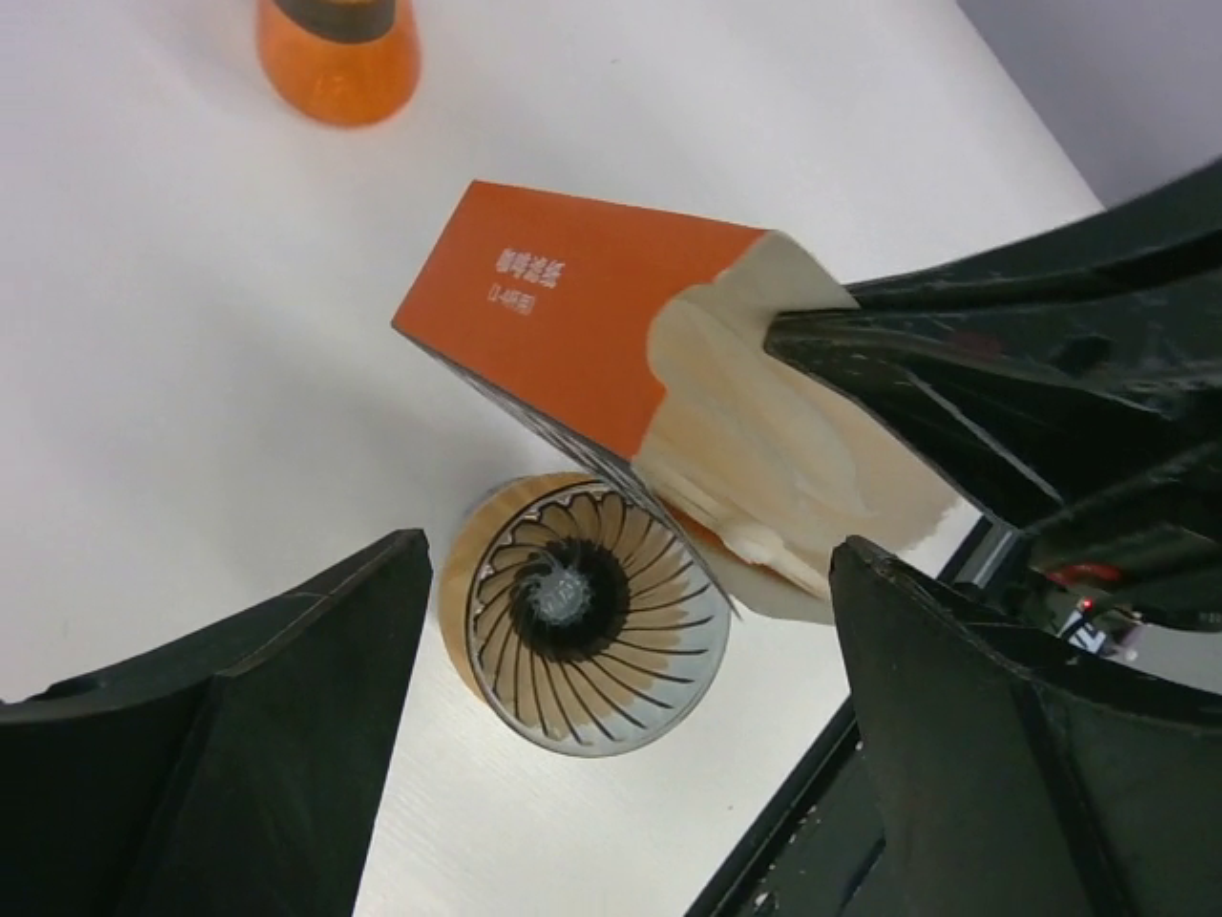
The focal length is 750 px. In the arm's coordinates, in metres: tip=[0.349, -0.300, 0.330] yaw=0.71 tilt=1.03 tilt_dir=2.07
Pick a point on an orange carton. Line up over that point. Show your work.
Orange carton: pixel (554, 316)
Going straight down, the gripper lands at: (463, 555)
Offset right in the image ≈ -0.008 m (measured parallel to the ground, though from here the point appears right of the landing spot)
Offset up in the image ≈ 0.058 m
Image right, in the arm's axes = (cos(yaw), sin(yaw)) = (cos(0.71), sin(0.71)) = (0.758, 0.652)
Image up, in the arm's axes = (-sin(yaw), cos(yaw)) = (-0.652, 0.758)
Move = offset right × image right + offset up × image up = -0.008 × (0.758, 0.652) + 0.058 × (-0.652, 0.758) = (-0.044, 0.039) m
New position = tip + move = (0.349, -0.300) + (-0.044, 0.039) = (0.305, -0.261) m
Length of the move = √((-0.044)² + 0.039²) = 0.059 m
Lined up before moving (within 0.02 m)? 0.059 ≥ 0.02, so no
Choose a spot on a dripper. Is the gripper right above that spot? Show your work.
Dripper: pixel (659, 660)
Going straight down, the gripper lands at: (463, 555)
Offset right in the image ≈ 0.074 m
Offset up in the image ≈ -0.046 m
Image right, in the arm's axes = (cos(yaw), sin(yaw)) = (cos(0.71), sin(0.71)) = (0.758, 0.652)
Image up, in the arm's axes = (-sin(yaw), cos(yaw)) = (-0.652, 0.758)
Move = offset right × image right + offset up × image up = 0.074 × (0.758, 0.652) + (-0.046) × (-0.652, 0.758) = (0.086, 0.013) m
New position = tip + move = (0.349, -0.300) + (0.086, 0.013) = (0.435, -0.287) m
Length of the move = √(0.086² + 0.013²) = 0.087 m
Lined up (within 0.02 m)? 0.087 ≥ 0.02, so no
